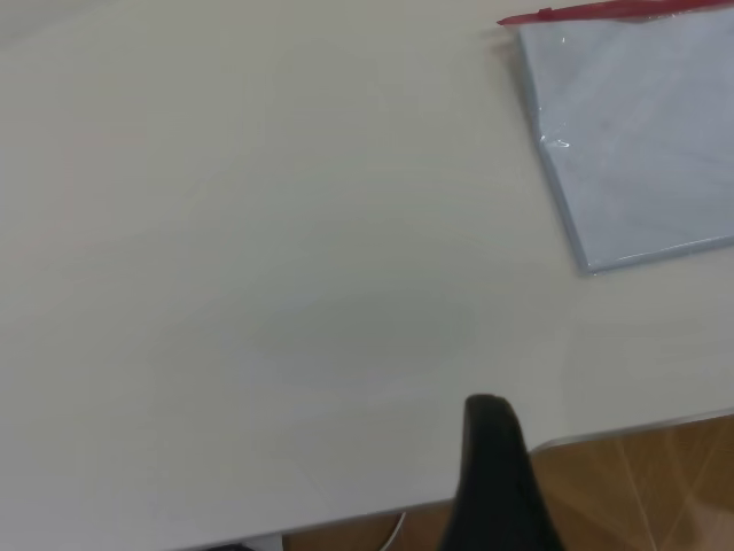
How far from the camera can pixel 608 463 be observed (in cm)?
119.5

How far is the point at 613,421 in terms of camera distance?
1.508ft

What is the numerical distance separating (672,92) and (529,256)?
0.608 ft

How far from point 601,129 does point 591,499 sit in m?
0.802

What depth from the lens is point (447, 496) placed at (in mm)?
443

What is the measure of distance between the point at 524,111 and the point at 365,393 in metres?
0.268

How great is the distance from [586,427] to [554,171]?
198 millimetres

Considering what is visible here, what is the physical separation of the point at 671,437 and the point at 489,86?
85.5 centimetres

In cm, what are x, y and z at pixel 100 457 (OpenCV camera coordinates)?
(-18.1, 11.5, 46.7)

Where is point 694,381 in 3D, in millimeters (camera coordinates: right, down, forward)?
(211, 65, 469)

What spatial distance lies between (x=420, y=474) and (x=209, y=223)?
9.80 inches

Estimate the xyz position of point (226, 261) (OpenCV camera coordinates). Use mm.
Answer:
(-112, -17, 529)

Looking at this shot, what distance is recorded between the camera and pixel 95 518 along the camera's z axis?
0.450m

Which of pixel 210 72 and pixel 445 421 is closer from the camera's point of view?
pixel 445 421

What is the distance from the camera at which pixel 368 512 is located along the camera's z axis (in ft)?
1.445

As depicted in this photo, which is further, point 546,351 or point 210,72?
point 210,72

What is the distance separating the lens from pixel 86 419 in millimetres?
479

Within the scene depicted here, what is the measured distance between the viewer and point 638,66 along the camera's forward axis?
57.3cm

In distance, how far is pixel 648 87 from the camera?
0.565 metres

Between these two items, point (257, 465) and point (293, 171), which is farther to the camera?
point (293, 171)

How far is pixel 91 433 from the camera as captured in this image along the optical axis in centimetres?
47.5
